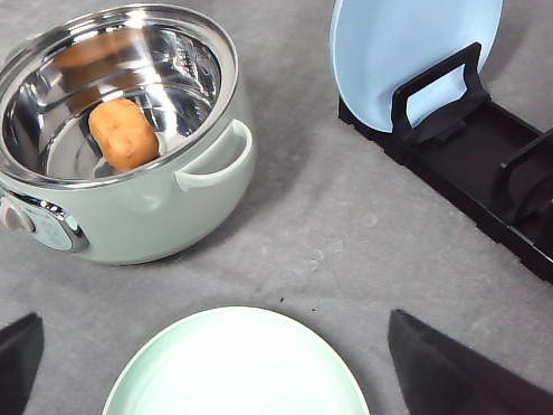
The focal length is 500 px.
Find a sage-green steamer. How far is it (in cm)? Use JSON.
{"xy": [129, 208], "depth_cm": 40.5}
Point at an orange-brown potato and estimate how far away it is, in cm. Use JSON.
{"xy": [125, 132], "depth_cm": 47.2}
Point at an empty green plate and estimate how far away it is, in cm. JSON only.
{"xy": [234, 398], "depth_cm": 39.6}
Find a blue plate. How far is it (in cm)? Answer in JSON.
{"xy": [413, 19], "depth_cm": 49.1}
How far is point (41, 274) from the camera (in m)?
0.508
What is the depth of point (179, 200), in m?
0.416
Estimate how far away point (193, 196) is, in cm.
41.8
